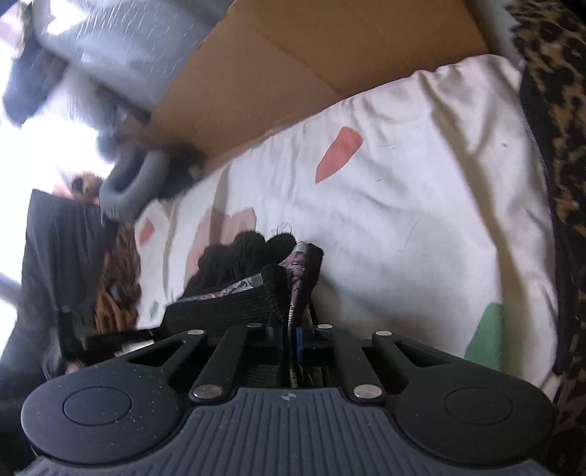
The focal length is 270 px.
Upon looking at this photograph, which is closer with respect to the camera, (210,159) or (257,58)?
(257,58)

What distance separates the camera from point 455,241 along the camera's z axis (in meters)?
0.151

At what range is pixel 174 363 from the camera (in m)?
0.067

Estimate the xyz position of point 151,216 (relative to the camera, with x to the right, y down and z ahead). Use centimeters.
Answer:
(-36.5, -8.5, 65.5)

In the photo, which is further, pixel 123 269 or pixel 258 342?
pixel 123 269

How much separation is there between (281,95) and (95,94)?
0.635m

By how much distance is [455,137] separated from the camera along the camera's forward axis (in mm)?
168

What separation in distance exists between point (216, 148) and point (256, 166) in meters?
0.310

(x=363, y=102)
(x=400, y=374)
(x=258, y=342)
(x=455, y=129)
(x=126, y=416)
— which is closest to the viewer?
(x=126, y=416)

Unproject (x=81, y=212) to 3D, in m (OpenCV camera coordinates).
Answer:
(-0.722, -0.126, 0.737)

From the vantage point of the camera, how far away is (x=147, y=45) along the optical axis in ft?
1.300

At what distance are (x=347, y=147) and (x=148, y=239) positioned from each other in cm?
56.5

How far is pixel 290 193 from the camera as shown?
12.75 inches

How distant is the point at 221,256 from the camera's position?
0.914ft

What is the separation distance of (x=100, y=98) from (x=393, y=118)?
0.823m

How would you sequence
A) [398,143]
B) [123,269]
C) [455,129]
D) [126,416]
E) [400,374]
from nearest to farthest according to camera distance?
1. [126,416]
2. [400,374]
3. [455,129]
4. [398,143]
5. [123,269]

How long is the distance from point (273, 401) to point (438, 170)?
0.191m

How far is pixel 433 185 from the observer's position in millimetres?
181

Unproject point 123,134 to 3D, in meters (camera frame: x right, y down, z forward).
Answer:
(-0.529, -0.365, 0.698)

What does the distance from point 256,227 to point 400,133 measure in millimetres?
207

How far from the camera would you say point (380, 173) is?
23.1 centimetres

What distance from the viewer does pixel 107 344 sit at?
1.001 ft
